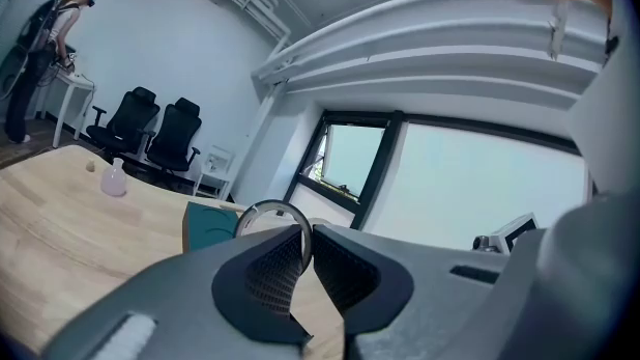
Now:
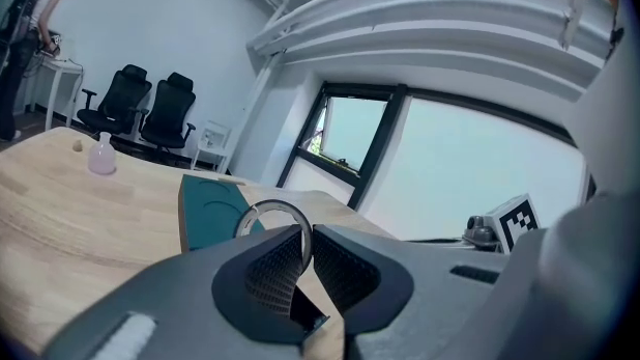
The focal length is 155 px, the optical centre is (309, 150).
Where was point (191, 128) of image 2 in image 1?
[195, 152]
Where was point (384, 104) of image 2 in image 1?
[382, 130]
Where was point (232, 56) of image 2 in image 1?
[237, 84]
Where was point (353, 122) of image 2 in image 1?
[353, 149]
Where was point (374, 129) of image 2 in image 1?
[373, 155]
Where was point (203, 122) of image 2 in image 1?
[208, 147]
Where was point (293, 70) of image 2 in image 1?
[295, 98]
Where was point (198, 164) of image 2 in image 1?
[201, 187]
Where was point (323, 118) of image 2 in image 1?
[324, 145]
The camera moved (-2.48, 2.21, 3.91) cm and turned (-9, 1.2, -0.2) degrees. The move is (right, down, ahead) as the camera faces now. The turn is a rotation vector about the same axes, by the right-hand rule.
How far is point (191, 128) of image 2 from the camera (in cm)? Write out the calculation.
Same point in image 1: (195, 152)
Lens distortion: too large to triangulate
Depth ≈ 162.6 cm
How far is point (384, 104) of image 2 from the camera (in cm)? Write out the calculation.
Same point in image 1: (382, 130)
Lens distortion: small
Corrected for the turn = (382, 130) rotated by (9, -1.2, 0.2) degrees = (381, 105)
Parallax in x = 381 - 384 = -3 px, too small to triangulate
Depth ≈ 140.1 cm
